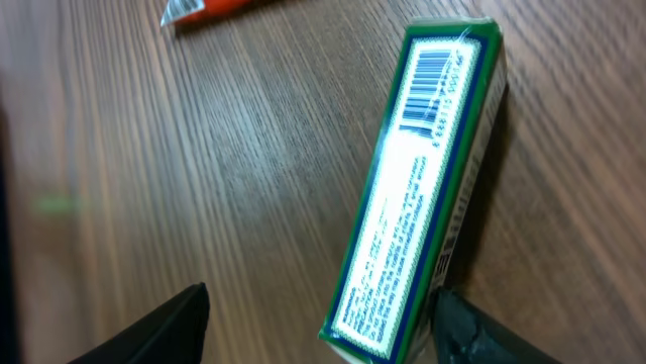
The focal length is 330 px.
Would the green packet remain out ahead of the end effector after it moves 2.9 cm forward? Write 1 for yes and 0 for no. 0
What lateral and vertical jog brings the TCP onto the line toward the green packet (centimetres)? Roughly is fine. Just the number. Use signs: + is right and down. [+3, -6]
